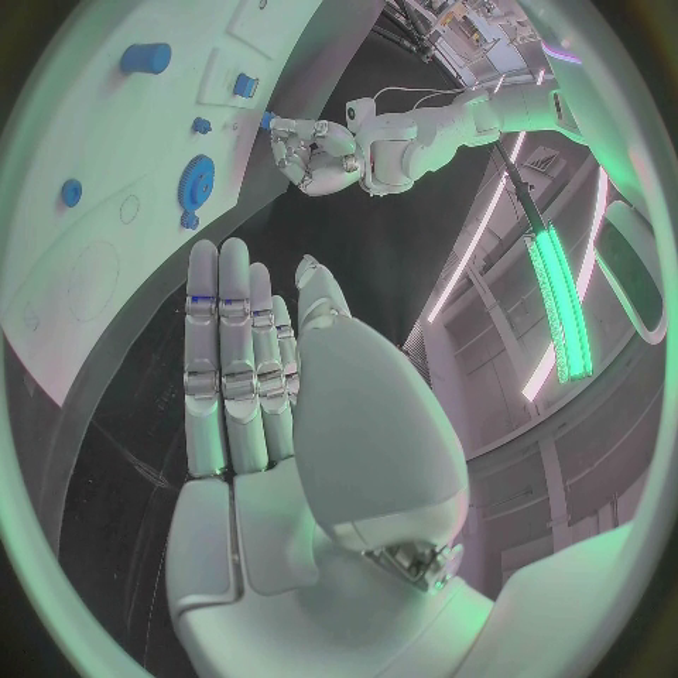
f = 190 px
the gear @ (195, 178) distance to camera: 17 cm
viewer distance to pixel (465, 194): 89 cm
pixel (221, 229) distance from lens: 34 cm
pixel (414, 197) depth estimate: 90 cm
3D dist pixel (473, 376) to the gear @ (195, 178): 289 cm
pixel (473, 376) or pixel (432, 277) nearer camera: Pixel (432, 277)
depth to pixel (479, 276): 209 cm
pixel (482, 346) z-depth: 216 cm
